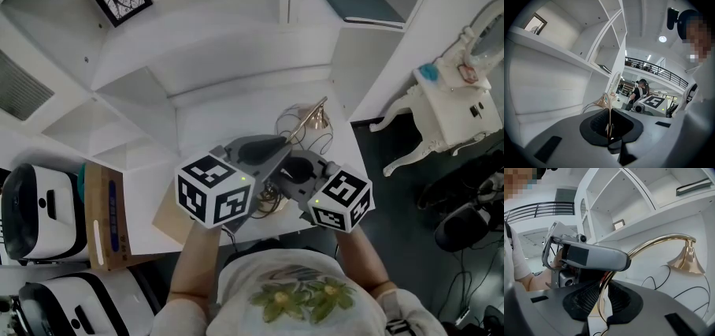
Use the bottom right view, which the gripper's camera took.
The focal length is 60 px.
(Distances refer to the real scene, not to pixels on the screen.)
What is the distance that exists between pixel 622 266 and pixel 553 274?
0.132 meters

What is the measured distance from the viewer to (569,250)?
2.73 inches

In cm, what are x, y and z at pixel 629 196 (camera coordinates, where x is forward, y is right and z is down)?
(38.5, 18.4, -47.4)

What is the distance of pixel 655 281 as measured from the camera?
1.313 ft

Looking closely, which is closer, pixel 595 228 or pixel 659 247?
pixel 659 247

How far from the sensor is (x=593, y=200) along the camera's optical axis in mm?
491

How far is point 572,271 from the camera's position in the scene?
0.109 metres

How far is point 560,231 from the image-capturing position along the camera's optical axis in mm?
97

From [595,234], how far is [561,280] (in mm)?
429

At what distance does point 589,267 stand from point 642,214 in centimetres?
51.6

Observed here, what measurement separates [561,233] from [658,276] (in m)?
0.602

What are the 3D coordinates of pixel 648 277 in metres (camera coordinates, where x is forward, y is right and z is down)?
(0.446, 0.333, 0.216)

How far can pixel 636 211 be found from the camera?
0.403 m

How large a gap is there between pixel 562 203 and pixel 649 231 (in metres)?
3.386

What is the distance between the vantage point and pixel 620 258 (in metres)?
0.062

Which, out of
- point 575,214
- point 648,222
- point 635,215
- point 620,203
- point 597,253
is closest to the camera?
point 597,253

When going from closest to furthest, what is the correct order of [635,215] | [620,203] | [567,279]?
[567,279] < [635,215] < [620,203]

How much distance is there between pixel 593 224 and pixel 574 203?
2756 millimetres

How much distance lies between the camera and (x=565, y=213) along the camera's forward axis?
72.57 inches

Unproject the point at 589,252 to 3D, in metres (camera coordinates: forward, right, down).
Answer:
(0.064, -0.022, 0.000)

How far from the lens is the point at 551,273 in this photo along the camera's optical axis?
8.9 cm

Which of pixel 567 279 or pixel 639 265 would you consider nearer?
pixel 567 279

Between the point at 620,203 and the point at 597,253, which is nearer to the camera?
the point at 597,253
